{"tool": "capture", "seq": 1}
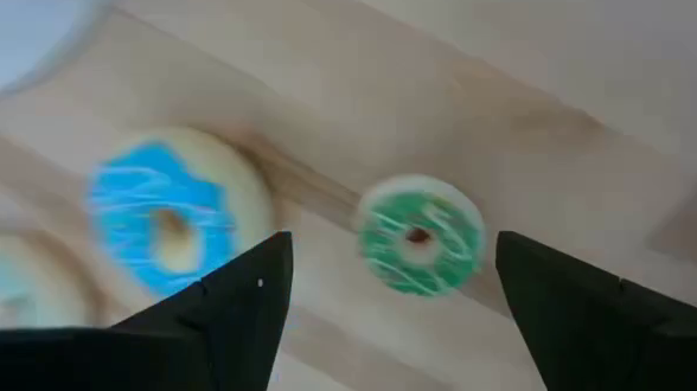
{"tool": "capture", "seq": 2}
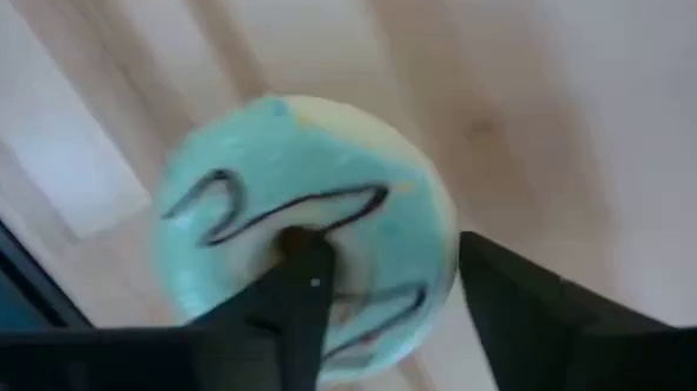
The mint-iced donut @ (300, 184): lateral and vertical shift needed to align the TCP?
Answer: left: 23 mm, then up: 26 mm
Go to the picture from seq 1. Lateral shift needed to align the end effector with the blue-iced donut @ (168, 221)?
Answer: left: 88 mm
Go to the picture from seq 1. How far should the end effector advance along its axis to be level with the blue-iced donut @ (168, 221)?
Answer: 45 mm
